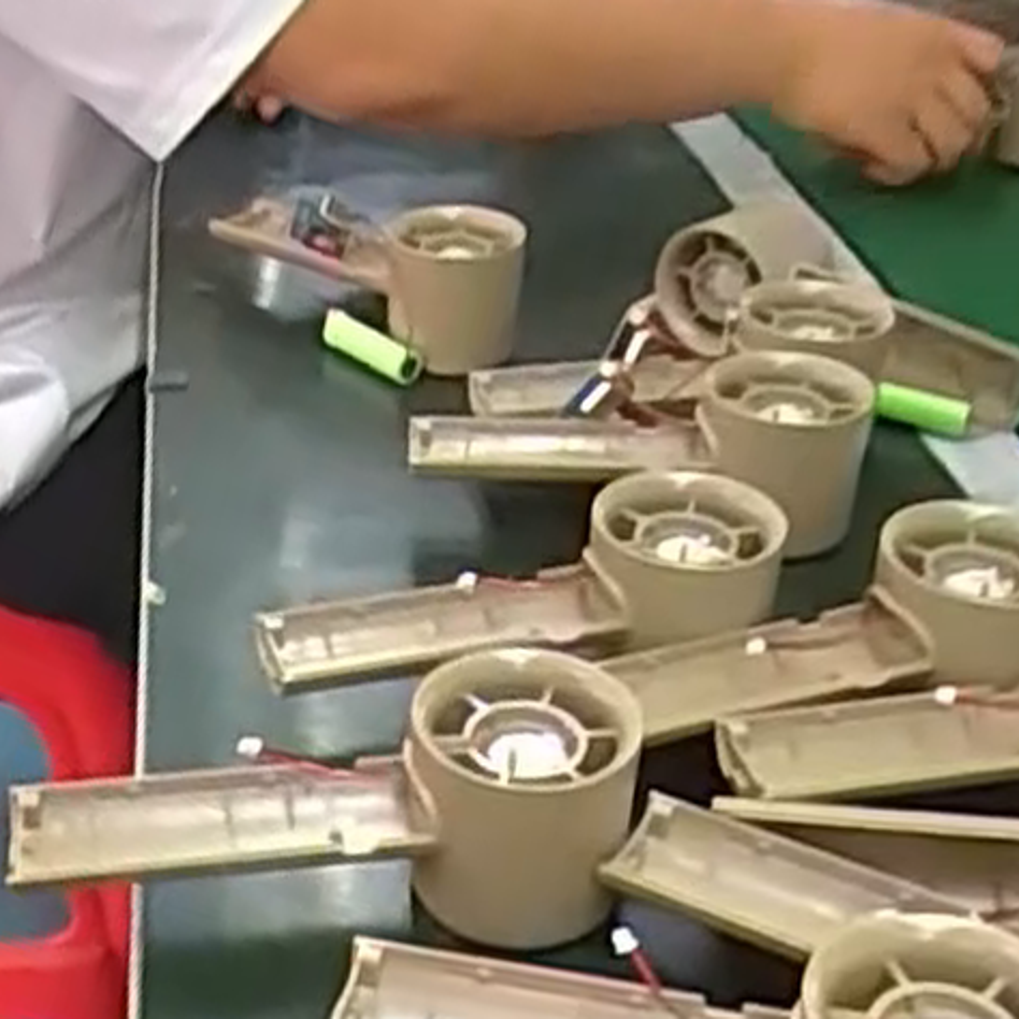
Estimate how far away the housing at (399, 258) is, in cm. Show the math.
Endpoints: (207, 229), (526, 256)
Real span ≈ 14.2 cm
Apparent span = √((526 - 207)² + (256 - 229)²) = 320 px
Focal length ≈ 1690 px
Distance from the camera = focal length × real span / apparent span = 1690 × 14.2 / 320 = 75.0 cm
